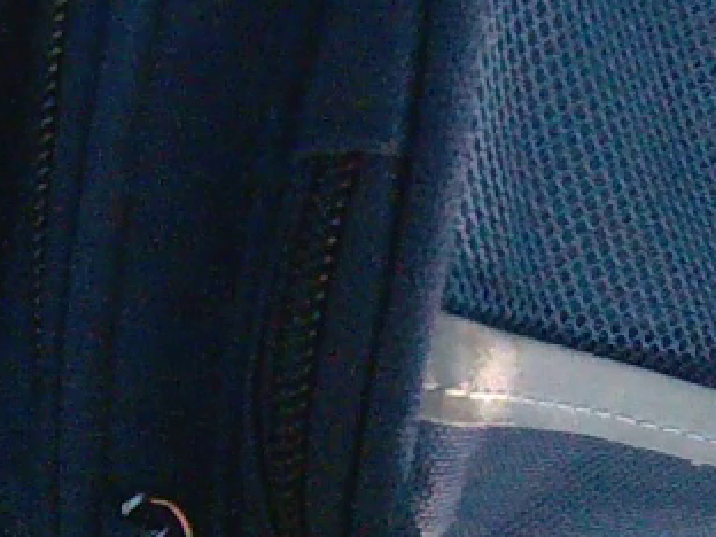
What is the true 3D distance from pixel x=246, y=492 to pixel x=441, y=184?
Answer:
41 millimetres
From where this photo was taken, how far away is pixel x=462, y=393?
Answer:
99 millimetres
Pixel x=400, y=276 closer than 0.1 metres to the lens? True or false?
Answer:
true
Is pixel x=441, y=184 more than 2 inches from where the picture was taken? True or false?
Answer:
true
